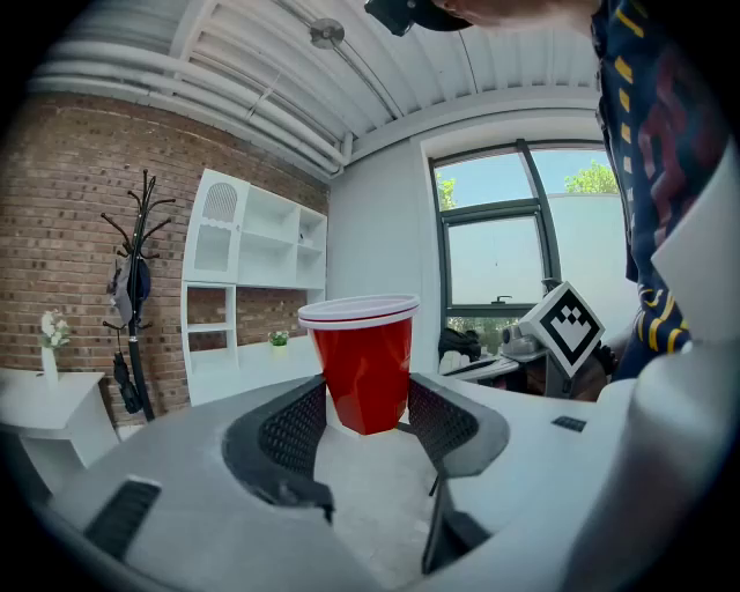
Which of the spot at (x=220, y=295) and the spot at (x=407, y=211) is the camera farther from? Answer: the spot at (x=407, y=211)
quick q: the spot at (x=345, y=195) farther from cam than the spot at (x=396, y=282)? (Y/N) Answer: Y
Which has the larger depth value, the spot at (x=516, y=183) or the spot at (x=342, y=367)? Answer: the spot at (x=516, y=183)
